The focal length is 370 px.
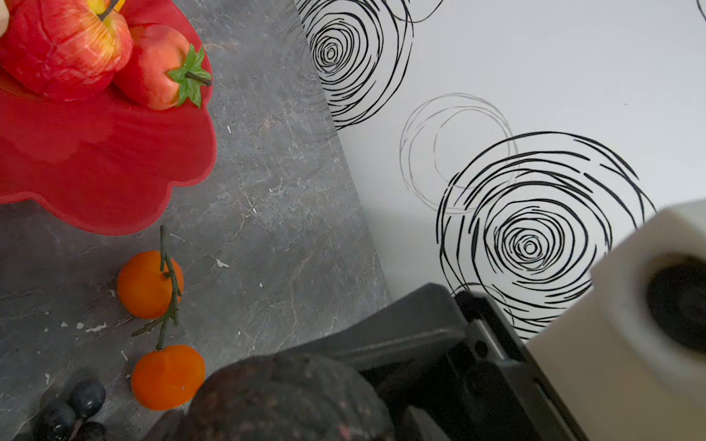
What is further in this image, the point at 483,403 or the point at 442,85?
the point at 442,85

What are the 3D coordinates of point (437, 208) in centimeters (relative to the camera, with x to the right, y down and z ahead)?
(15.1, -2.3, 72.8)

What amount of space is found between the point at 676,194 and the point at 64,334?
0.764 metres

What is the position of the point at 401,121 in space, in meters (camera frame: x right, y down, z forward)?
(0.088, -0.179, 0.736)

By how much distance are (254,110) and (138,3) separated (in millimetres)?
189

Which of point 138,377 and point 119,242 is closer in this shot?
point 138,377

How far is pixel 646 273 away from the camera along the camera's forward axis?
98 millimetres

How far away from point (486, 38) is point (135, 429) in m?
0.716

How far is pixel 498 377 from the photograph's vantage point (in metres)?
0.133

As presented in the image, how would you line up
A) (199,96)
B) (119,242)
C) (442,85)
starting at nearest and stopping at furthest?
(119,242) → (199,96) → (442,85)

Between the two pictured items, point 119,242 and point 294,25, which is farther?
point 294,25

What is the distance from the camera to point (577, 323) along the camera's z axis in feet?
0.426

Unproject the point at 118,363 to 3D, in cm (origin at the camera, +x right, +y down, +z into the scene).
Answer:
(-14.8, 8.4, 21.6)

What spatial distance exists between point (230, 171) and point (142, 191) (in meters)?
0.156

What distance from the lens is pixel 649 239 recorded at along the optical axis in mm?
96

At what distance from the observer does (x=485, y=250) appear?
707mm

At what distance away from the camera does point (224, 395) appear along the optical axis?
0.254 feet

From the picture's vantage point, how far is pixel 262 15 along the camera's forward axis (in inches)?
22.20

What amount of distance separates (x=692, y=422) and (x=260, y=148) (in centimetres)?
41.5

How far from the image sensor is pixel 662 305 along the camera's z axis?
97 mm

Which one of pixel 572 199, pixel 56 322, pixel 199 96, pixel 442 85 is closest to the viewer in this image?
pixel 56 322

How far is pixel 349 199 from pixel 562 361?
1.768ft

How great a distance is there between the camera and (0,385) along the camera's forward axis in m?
0.160
